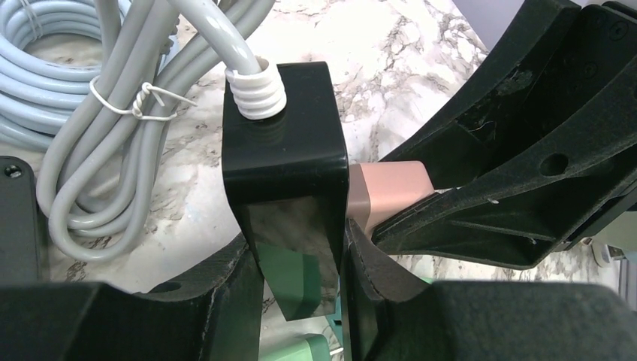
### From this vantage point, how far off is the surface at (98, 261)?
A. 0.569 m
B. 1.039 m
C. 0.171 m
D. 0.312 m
C

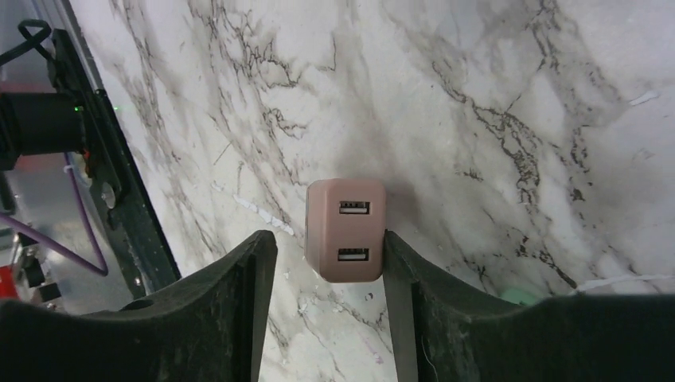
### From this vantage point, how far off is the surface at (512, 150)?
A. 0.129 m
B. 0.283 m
A

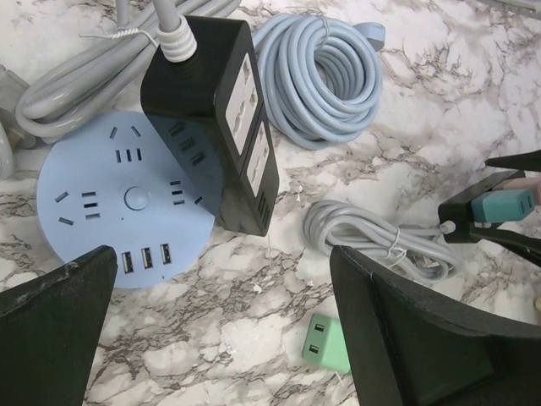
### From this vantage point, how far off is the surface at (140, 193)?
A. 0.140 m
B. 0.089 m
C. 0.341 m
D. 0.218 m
D

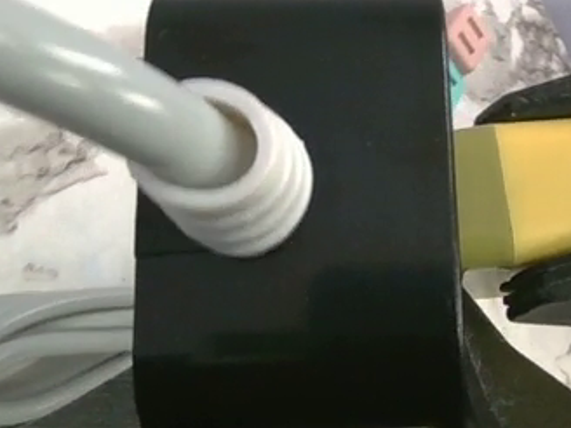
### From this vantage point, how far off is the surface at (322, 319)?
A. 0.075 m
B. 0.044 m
A

